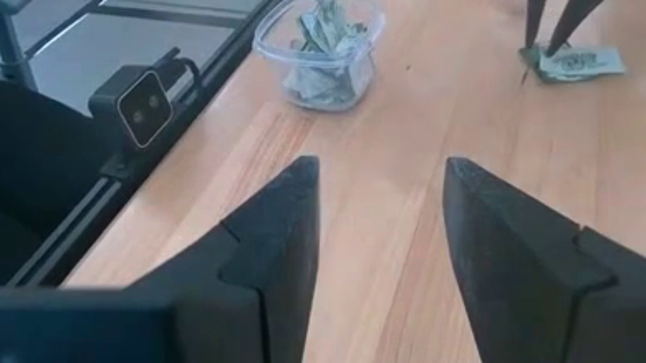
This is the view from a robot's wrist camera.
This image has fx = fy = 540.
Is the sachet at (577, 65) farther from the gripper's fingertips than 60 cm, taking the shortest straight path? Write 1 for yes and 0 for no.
0
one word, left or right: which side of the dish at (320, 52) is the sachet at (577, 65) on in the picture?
right
